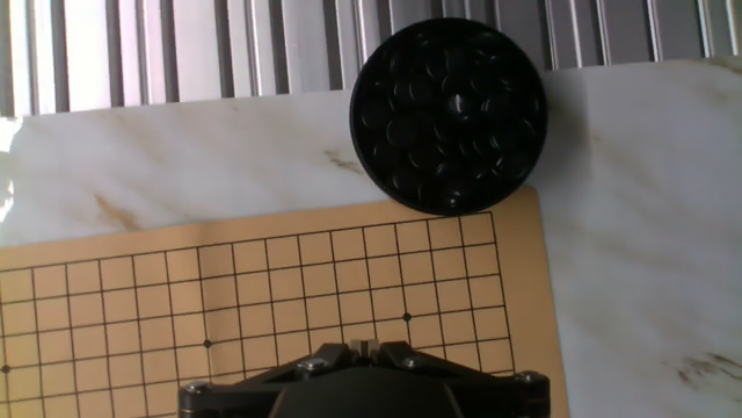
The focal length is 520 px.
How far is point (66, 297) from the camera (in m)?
0.371
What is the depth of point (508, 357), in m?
0.377
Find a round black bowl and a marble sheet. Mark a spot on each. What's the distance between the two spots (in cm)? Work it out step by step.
Round black bowl: at (449, 100), depth ≈ 35.2 cm
Marble sheet: at (155, 166), depth ≈ 38.0 cm
Gap in the image plane ≈ 21.2 cm
Depth gap = 38.0 - 35.2 = 2.8 cm
Straight-line distance = sqrt(gap in the image plane^2 + depth gap^2) = sqrt(21.2^2 + 2.8^2) = 21.4 cm
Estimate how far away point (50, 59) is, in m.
0.384
